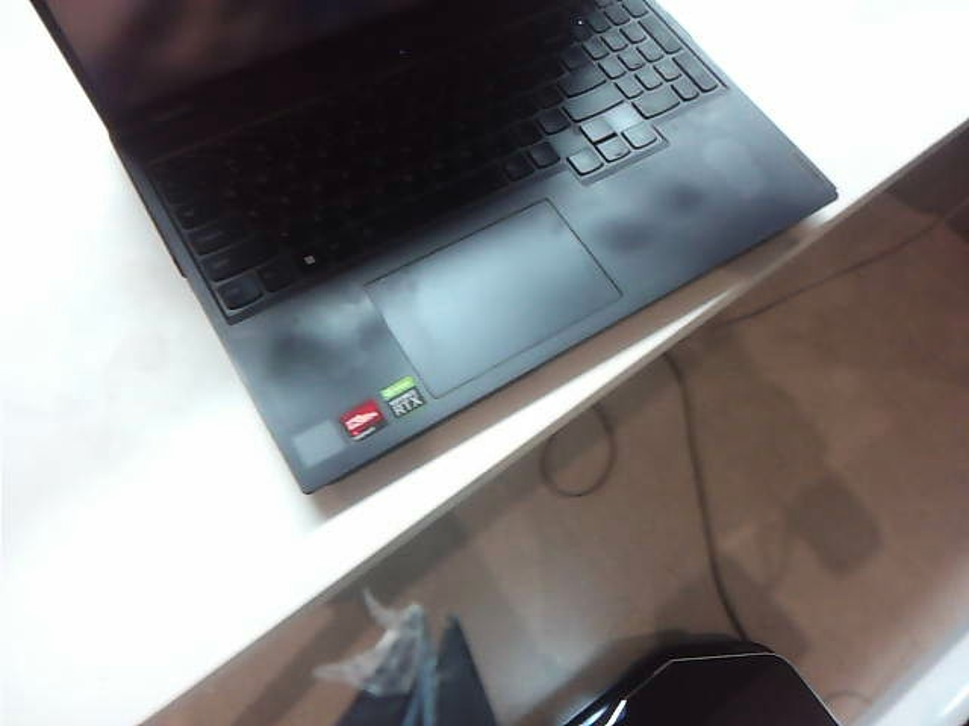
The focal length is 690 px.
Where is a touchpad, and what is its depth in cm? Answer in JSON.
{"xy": [492, 295], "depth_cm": 37.1}
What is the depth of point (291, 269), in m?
0.366
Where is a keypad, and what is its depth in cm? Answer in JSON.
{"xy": [629, 76], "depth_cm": 44.8}
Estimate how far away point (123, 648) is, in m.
0.303
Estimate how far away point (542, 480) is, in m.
1.135
